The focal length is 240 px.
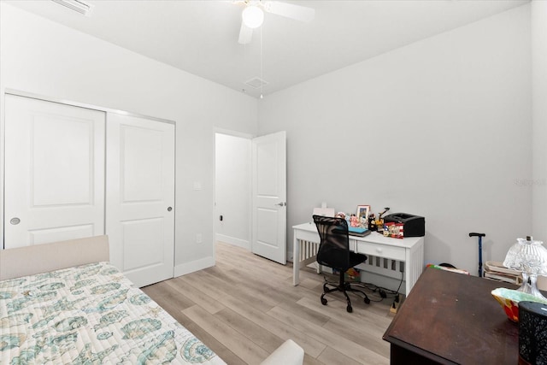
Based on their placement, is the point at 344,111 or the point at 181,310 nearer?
the point at 181,310

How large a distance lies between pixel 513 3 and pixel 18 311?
4.27 metres

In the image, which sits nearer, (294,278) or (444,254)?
(444,254)

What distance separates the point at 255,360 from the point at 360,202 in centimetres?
211

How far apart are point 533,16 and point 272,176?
10.3ft

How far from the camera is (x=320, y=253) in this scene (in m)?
2.59

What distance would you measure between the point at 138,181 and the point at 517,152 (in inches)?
155

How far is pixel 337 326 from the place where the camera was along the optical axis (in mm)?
2115

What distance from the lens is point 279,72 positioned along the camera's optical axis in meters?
3.35

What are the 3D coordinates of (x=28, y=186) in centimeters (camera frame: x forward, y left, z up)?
(222, 228, -4)

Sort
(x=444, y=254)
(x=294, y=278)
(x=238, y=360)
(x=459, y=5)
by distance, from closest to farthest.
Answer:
(x=238, y=360), (x=459, y=5), (x=444, y=254), (x=294, y=278)

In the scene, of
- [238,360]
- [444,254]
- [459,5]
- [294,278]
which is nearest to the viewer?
[238,360]

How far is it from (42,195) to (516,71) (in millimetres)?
4547

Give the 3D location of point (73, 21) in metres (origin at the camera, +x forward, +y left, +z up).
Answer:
(2.33, 1.97, 1.58)

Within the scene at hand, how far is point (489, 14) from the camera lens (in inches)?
87.4

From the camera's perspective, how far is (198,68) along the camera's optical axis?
3.27 m

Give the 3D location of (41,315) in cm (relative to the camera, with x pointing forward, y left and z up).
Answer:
(130, 126, -73)

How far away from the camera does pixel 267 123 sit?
4219 millimetres

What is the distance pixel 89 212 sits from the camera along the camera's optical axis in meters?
2.57

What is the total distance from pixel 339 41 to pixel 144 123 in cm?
251

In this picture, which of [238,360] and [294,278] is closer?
[238,360]

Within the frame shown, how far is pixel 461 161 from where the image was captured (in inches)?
93.8

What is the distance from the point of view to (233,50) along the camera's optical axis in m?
2.80
